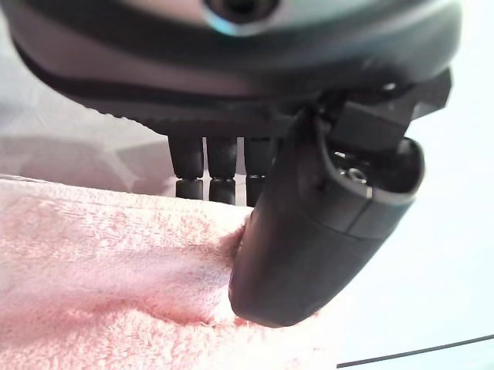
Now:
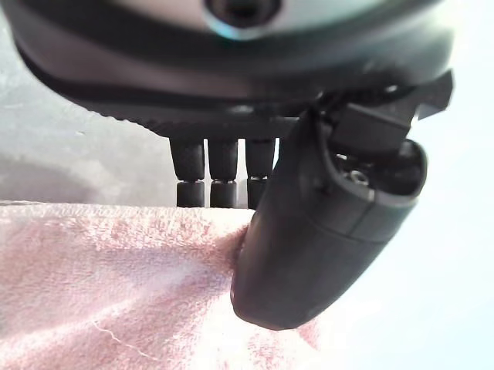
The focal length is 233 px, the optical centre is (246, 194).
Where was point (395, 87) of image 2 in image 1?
on the gripper
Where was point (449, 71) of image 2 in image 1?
on the gripper
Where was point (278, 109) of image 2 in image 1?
on the gripper
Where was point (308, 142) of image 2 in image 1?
on the gripper
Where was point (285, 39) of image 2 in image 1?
on the gripper
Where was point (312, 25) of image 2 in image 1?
on the gripper
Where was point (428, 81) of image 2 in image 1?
on the gripper
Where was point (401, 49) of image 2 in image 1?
on the gripper
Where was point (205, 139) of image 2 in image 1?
on the gripper
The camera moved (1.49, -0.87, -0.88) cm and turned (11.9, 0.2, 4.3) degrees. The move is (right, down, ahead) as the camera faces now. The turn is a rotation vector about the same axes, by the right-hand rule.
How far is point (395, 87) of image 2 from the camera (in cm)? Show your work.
Same point in image 1: it moves with the camera, so can't triangulate
Estimated depth ≈ 5.5 cm
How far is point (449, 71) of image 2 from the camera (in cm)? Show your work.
Same point in image 1: it moves with the camera, so can't triangulate
Estimated depth ≈ 5.6 cm
